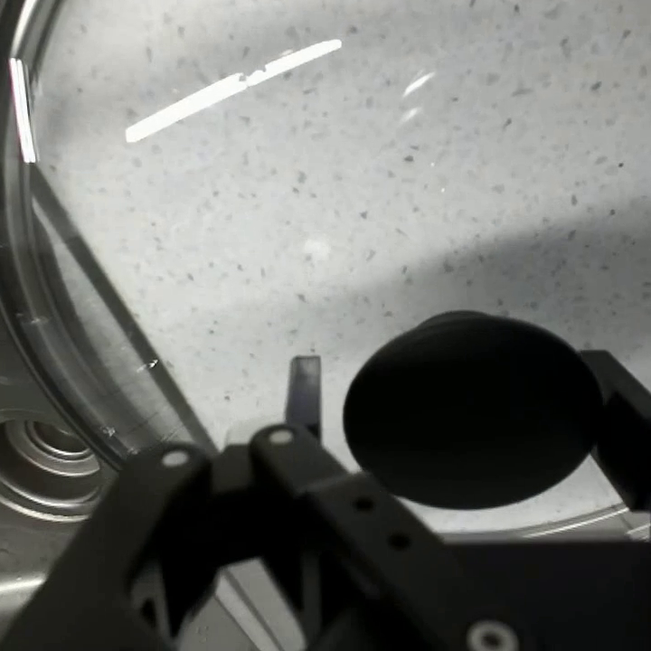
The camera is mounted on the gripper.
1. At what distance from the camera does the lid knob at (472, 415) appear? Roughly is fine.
About 15 centimetres.
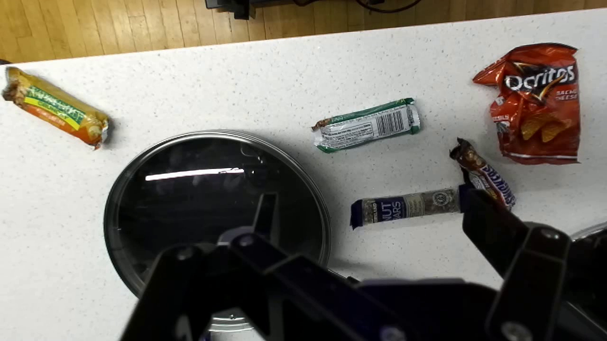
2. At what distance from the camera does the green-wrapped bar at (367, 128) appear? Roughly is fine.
About 42 centimetres.
